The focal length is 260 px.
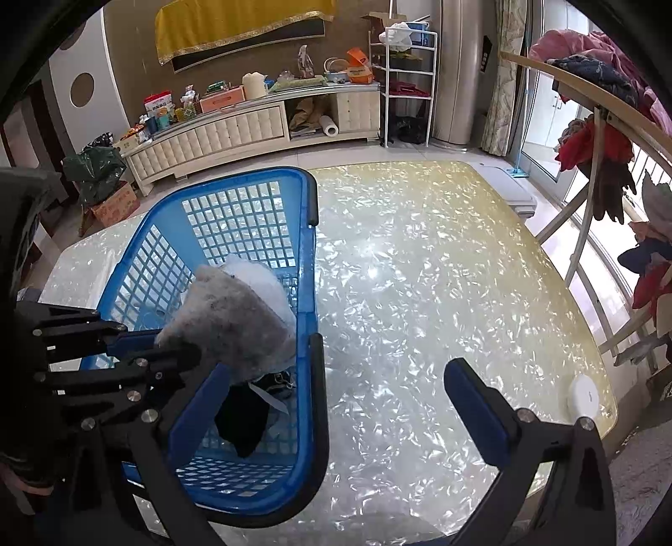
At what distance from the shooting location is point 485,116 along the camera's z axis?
1.270 meters

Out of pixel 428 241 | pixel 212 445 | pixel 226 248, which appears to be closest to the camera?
pixel 212 445

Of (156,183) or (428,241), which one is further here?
(156,183)

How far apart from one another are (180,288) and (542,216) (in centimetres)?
157.1

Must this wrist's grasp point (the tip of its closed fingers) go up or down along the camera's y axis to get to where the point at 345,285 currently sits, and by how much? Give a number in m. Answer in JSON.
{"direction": "up", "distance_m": 0.036}

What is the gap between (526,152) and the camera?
128.9cm

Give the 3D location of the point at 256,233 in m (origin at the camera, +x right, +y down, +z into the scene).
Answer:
(-0.088, -0.056, 0.266)

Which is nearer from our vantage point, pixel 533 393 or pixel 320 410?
pixel 320 410

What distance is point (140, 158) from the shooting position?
45.82 inches

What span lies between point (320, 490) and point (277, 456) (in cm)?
4.9

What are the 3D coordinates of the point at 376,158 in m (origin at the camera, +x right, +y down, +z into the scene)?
(0.226, -0.738, 1.350)

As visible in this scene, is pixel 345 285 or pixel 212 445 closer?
pixel 212 445

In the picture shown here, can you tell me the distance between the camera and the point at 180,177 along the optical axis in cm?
140.4

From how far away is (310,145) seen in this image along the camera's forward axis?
58.57 inches

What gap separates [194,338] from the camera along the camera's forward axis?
0.441 ft

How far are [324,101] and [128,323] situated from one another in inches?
70.84

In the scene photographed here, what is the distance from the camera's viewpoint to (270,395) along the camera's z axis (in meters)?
0.201

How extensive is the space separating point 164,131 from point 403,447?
5.891 feet

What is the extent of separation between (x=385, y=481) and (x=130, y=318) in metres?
0.257

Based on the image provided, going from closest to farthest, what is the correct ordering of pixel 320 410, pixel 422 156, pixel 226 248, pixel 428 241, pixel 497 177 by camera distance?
pixel 320 410
pixel 226 248
pixel 428 241
pixel 497 177
pixel 422 156

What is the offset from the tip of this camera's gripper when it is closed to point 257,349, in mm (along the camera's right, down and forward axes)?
(-52, 4, 26)

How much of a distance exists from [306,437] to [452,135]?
1.858 metres

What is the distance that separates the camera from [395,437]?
19.2cm

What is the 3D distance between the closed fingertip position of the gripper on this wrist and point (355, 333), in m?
0.131

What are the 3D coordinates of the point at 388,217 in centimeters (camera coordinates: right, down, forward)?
(7.5, -10.0, 36.5)

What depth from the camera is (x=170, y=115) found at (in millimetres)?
1073

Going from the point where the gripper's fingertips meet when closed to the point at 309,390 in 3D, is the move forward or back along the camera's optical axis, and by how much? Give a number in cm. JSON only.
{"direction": "back", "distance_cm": 2.7}
